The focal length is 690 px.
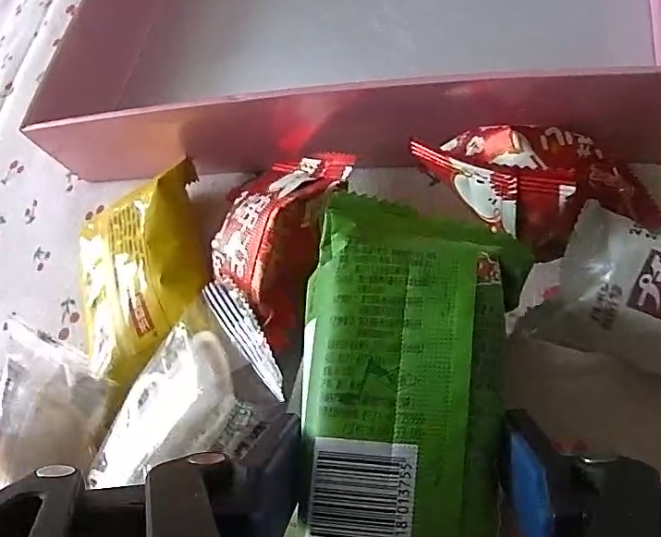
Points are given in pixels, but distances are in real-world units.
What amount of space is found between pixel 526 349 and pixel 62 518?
0.15 meters

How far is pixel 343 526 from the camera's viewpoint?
117 millimetres

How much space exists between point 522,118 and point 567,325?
0.06 m

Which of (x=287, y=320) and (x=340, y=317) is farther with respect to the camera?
(x=287, y=320)

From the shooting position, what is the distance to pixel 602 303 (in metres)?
0.17

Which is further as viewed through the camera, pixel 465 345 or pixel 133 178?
pixel 133 178

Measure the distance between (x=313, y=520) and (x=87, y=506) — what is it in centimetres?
4.5

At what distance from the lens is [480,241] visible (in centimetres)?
13.7

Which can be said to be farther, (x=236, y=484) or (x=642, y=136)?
(x=642, y=136)

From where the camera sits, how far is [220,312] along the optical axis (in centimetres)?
21.0

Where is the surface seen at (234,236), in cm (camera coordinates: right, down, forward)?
(-3.0, -1.0, 21.6)

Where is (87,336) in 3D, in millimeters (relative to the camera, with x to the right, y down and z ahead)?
(-91, 25, 245)

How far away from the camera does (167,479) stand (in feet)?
0.30

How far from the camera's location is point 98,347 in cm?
23.5

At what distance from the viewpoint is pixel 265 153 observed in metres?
0.25

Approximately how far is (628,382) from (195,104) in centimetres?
16.3

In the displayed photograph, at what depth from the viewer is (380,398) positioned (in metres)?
0.12
